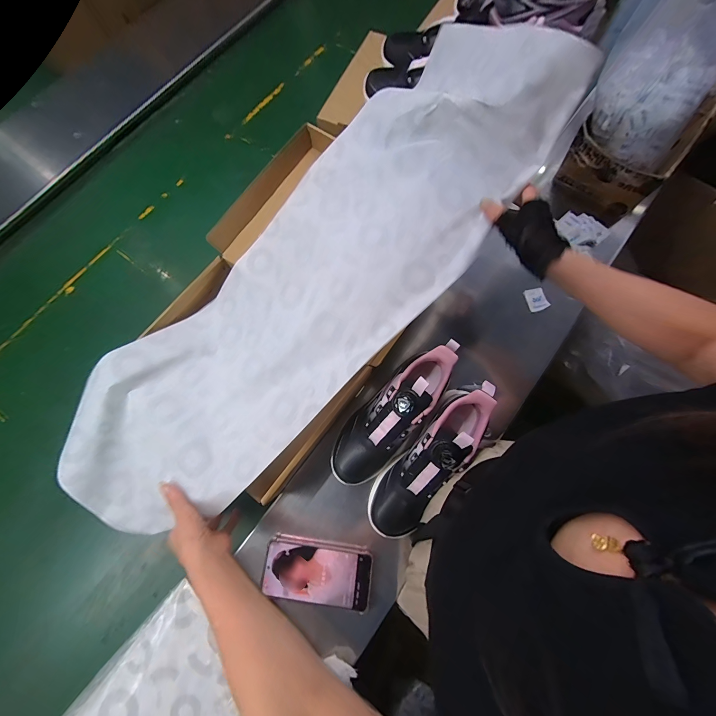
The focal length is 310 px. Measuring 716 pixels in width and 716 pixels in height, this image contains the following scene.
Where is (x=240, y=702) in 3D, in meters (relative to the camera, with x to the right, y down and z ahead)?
(-0.100, 0.292, 0.258)

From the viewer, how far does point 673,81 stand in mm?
467

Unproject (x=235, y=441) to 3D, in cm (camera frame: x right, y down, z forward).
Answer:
(-17.2, 11.7, 42.8)

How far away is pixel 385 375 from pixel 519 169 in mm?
447

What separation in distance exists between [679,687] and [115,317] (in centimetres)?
82.5

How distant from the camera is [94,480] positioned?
0.426 metres

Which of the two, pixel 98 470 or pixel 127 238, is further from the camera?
pixel 127 238

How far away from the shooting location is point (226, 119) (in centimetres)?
72.2

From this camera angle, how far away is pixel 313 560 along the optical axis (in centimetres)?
46.1

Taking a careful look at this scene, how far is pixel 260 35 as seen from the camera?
0.789 meters

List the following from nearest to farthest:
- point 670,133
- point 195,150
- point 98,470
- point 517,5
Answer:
point 98,470 → point 670,133 → point 517,5 → point 195,150

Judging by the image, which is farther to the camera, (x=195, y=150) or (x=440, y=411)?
(x=195, y=150)

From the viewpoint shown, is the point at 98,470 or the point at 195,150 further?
the point at 195,150

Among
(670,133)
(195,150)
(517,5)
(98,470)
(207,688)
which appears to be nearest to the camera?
(207,688)

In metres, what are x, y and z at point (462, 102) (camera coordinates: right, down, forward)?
(0.138, -0.338, 0.404)

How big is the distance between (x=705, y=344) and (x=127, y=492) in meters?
0.727

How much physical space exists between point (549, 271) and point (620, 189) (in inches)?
13.68

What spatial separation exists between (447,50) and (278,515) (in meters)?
0.773

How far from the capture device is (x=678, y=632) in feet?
0.415

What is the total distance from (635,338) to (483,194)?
0.867 ft

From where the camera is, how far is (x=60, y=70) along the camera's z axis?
1.664 metres

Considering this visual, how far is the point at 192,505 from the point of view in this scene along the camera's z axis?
0.403 meters

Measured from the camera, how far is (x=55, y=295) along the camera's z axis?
24.79 inches
